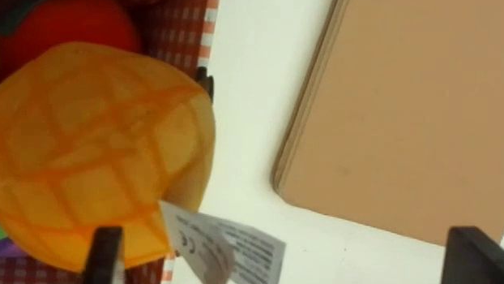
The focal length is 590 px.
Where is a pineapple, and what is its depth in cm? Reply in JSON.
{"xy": [95, 152], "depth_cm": 17.9}
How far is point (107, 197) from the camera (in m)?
0.181
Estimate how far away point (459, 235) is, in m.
0.151
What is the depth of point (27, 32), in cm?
26.3
